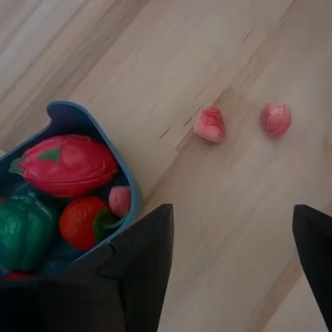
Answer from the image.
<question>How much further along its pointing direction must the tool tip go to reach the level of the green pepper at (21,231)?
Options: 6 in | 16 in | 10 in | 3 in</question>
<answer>3 in</answer>
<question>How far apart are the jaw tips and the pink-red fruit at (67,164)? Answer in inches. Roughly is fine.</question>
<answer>6 in</answer>
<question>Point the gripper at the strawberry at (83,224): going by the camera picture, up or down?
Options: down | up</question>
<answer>down</answer>
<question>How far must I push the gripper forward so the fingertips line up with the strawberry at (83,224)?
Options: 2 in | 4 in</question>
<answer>4 in</answer>
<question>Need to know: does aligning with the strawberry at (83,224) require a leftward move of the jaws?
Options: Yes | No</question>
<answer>Yes</answer>
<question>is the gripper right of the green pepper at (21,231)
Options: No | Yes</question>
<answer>Yes</answer>
